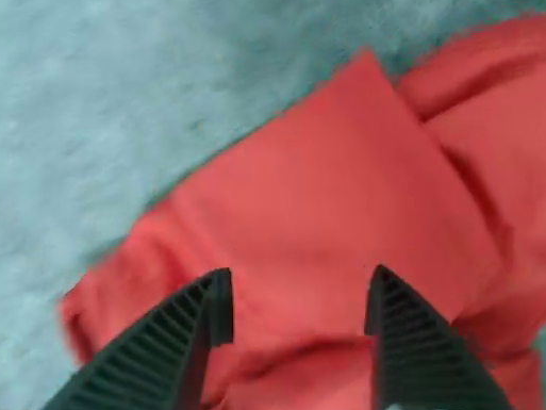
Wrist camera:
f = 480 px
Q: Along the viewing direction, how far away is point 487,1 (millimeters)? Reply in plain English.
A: Seen from the camera, point 487,1 lies at a depth of 193 mm.
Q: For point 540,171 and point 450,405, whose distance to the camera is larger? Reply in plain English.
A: Of point 540,171 and point 450,405, the more remote from the camera is point 540,171.
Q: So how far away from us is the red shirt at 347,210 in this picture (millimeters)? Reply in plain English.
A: From where the picture was taken, the red shirt at 347,210 is about 211 mm away.
